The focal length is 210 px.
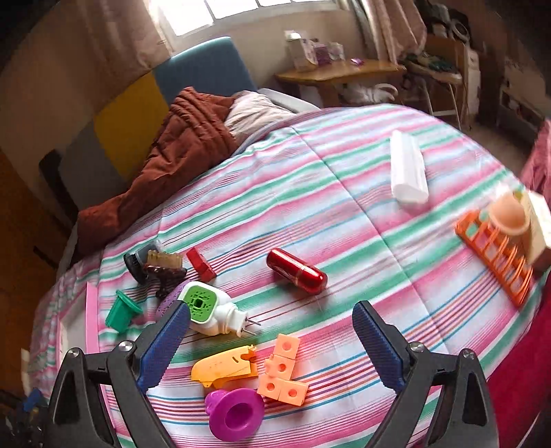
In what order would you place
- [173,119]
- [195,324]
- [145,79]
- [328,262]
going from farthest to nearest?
[145,79] → [173,119] → [328,262] → [195,324]

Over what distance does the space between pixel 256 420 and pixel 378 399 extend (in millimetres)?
110

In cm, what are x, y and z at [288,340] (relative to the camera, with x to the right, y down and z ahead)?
(1.6, 8.7, 17.0)

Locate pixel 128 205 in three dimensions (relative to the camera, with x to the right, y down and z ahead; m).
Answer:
(-0.320, -0.078, 0.396)

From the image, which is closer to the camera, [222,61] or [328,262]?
[328,262]

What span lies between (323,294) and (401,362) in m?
0.148

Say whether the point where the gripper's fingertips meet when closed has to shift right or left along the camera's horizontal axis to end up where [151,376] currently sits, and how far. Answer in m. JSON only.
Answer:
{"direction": "left", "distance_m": 0.049}

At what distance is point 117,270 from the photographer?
13.70 inches

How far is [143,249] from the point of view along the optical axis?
0.283 metres

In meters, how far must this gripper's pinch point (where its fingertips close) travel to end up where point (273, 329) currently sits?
0.091

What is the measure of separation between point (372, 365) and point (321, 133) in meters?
0.414

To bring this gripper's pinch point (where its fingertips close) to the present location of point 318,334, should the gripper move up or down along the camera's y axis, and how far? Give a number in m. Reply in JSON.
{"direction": "down", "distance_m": 0.053}

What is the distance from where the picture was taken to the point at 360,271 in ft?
0.683

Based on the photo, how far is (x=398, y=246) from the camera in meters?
0.208

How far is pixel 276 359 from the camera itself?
0.160 meters

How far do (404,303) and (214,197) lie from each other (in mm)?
337

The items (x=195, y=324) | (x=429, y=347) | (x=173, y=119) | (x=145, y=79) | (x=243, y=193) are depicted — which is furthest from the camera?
(x=145, y=79)

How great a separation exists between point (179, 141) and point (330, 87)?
60.9cm

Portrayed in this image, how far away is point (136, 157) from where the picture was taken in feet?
2.555

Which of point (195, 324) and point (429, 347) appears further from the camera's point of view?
point (195, 324)

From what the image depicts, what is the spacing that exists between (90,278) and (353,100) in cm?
113.8

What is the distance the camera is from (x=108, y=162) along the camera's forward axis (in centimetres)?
74.2

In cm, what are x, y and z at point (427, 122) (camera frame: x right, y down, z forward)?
(35.6, -26.9, 32.6)

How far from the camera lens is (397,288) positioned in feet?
0.596

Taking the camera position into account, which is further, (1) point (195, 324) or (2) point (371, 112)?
(2) point (371, 112)

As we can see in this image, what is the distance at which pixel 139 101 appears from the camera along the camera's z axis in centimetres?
64.2

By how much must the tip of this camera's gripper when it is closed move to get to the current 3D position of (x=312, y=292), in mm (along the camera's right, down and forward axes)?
(39, 14, 72)
